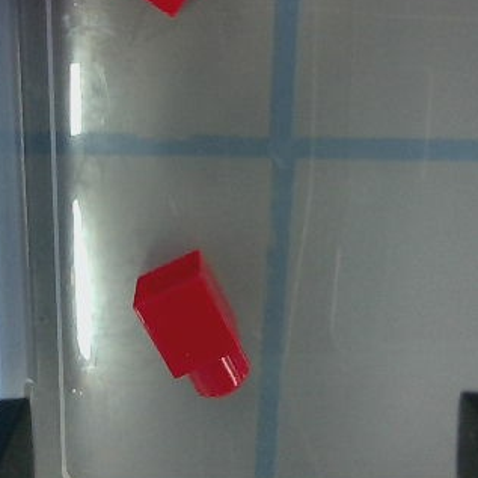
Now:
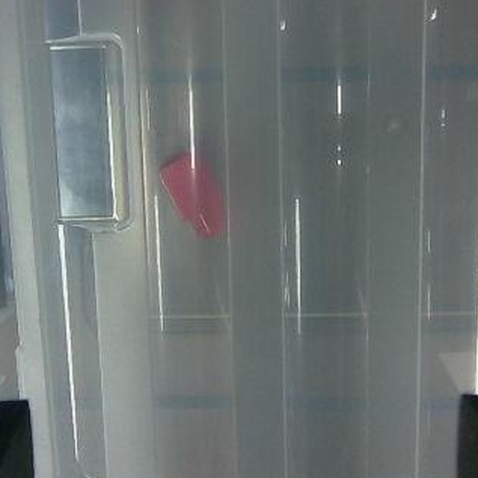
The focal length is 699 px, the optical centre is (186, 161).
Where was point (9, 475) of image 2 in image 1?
on the gripper
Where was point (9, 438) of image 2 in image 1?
on the gripper
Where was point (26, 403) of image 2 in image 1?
on the gripper
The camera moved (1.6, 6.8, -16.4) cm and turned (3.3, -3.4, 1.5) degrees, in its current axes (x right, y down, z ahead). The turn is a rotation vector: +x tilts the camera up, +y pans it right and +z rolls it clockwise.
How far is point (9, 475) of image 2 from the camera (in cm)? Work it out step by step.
In image 1: it moves with the camera, so can't triangulate
Depth ≈ 12.8 cm
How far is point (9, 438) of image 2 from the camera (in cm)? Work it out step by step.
In image 1: it moves with the camera, so can't triangulate
Depth ≈ 12.9 cm
